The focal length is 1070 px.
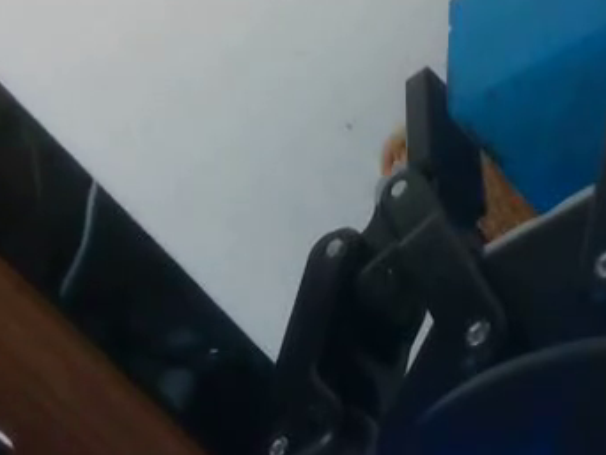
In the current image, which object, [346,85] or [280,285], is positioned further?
[280,285]

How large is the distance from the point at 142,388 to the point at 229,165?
351 millimetres

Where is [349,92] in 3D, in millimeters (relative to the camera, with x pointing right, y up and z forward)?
(23, 67, 534)

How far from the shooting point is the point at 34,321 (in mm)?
855

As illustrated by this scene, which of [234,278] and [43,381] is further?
[43,381]

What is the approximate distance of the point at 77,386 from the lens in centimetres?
90.0

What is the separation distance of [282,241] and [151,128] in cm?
9.9

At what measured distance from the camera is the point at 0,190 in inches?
66.61

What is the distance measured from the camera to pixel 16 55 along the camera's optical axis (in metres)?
0.602

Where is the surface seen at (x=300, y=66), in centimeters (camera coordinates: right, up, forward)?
(-0.1, 8.0, 53.3)

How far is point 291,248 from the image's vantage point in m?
0.632

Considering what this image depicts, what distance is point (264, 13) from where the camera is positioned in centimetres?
51.9

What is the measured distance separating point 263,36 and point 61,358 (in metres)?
0.436

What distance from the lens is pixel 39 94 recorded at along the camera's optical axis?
2.027 feet

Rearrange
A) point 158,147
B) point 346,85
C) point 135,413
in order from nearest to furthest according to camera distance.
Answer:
1. point 346,85
2. point 158,147
3. point 135,413

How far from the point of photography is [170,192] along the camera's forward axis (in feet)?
2.084

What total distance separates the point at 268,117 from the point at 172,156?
2.92 inches

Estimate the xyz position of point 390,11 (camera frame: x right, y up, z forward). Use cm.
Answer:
(4.0, 10.0, 49.1)

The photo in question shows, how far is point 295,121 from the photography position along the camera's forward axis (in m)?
0.561

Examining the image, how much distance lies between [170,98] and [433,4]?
0.547ft

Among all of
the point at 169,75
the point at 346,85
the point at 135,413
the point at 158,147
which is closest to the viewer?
the point at 346,85

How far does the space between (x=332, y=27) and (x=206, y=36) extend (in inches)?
2.76
